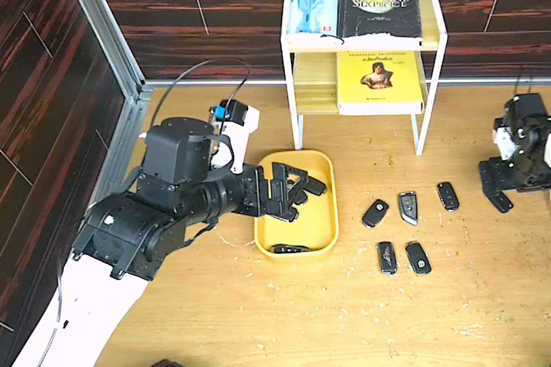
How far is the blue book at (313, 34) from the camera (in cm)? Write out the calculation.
Physical size ≈ 8.3 cm
Opposite edges: (290, 33), (336, 35)
Size in pixels = √((336 − 290)² + (35 − 33)²) = 46 px
Focal length ≈ 460 px
Depth = focal length × physical size ÷ size in pixels = 460 × 8.3 ÷ 46 = 83.0 cm
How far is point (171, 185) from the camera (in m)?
0.479
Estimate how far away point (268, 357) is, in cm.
81.6
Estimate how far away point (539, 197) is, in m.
1.020
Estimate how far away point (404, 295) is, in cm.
88.5
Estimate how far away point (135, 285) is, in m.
0.441
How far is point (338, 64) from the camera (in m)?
1.011
